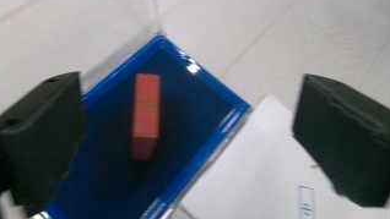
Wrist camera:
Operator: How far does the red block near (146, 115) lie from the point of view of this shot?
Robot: 12 cm
